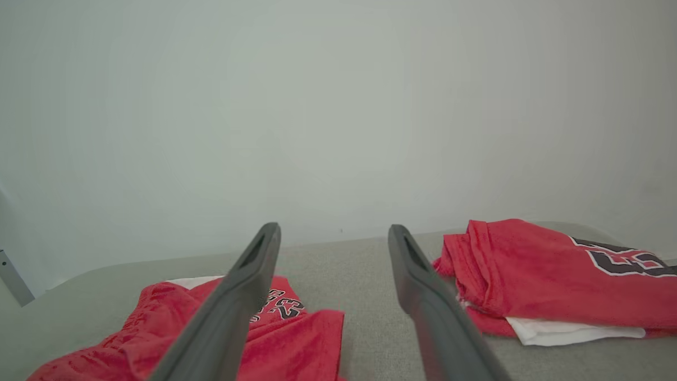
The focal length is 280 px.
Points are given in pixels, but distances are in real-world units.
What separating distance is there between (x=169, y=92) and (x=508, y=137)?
2.760 ft

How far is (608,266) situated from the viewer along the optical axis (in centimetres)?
26.9

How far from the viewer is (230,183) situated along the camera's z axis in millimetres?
778

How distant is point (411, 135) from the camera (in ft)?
2.195

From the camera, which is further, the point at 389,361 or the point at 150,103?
the point at 150,103

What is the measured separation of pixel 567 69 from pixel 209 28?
0.796 metres

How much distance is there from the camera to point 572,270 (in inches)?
10.77

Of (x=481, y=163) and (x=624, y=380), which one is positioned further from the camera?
(x=481, y=163)

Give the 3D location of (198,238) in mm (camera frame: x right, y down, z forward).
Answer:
(-435, 149, 842)

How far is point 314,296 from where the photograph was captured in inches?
13.58

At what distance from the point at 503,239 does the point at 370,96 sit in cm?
45.7

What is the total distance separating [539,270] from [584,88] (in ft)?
1.705

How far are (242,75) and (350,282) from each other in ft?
1.915

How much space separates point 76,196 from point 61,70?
38.1cm

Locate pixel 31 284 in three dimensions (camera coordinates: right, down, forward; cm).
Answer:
(-110.5, 33.4, 91.4)

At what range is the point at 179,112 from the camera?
74.7cm

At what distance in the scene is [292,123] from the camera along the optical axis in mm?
710

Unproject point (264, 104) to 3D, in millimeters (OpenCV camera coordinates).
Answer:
(-186, -211, 709)

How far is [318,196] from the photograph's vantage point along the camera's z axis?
0.744 meters

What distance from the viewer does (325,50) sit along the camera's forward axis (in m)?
0.657

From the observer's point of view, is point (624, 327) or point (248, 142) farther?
point (248, 142)
